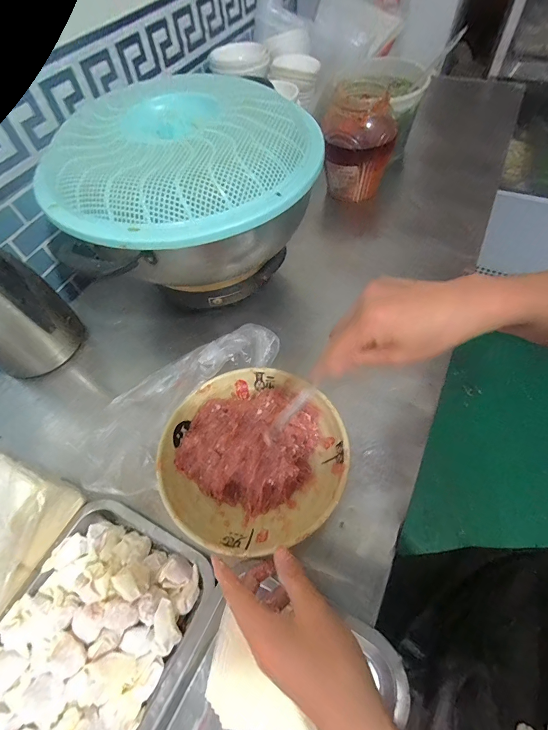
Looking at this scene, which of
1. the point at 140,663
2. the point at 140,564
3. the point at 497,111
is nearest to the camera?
the point at 140,663

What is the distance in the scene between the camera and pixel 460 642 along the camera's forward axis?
35.9 cm

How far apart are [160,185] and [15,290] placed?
7.90 inches

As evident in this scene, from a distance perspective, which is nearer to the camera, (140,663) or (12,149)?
(140,663)

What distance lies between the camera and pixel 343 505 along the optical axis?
0.382 meters

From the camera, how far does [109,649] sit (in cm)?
30.7

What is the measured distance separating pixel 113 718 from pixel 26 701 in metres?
0.079

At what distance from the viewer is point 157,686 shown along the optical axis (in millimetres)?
297

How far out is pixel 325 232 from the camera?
65.2 centimetres

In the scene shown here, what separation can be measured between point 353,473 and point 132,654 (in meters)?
0.274

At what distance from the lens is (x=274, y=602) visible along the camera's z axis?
0.978ft

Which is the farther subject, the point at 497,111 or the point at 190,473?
the point at 497,111

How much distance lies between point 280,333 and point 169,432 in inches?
9.10

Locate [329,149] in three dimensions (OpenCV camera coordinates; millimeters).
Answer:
(96, -372, 592)

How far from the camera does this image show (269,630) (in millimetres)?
242

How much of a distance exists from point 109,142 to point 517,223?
1.110 m

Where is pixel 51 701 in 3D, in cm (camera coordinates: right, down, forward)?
(-18.8, 28.4, 28.9)

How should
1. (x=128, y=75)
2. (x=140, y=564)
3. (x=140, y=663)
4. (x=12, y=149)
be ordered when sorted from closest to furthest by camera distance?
(x=140, y=663)
(x=140, y=564)
(x=12, y=149)
(x=128, y=75)

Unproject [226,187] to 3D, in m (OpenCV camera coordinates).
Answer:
(-0.049, -0.183, 0.353)

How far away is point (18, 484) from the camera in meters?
0.306

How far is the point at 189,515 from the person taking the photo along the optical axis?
32.7 centimetres

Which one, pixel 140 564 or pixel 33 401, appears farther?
pixel 33 401

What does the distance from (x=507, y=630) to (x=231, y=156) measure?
21.53 inches
